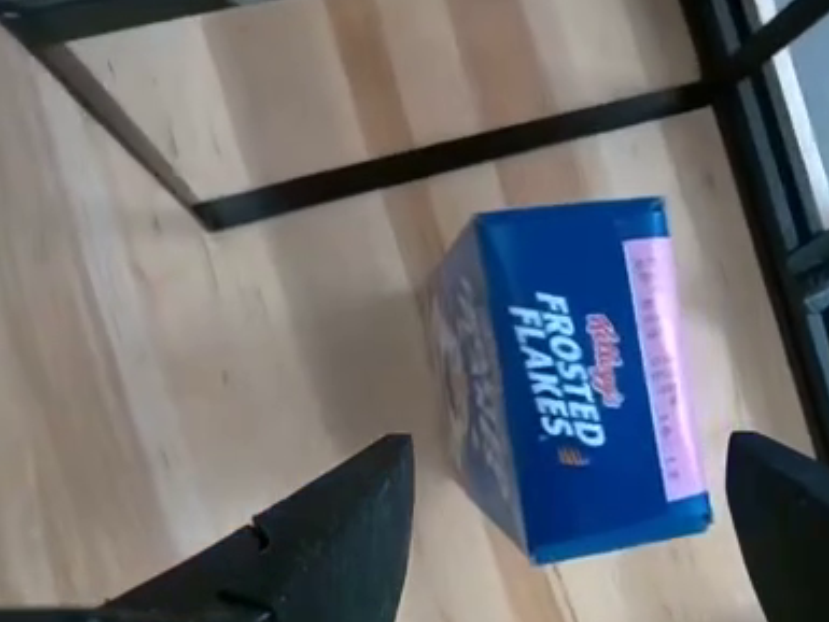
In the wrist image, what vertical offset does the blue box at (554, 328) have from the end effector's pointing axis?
0.9 centimetres up
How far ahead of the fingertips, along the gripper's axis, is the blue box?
3.8 centimetres
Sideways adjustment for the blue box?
0.2 centimetres to the left
